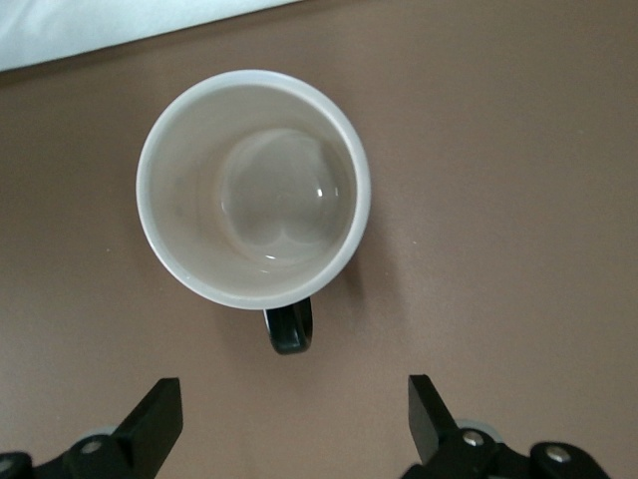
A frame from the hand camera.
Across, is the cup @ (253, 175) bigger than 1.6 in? Yes.
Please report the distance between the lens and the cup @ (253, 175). 9 in.
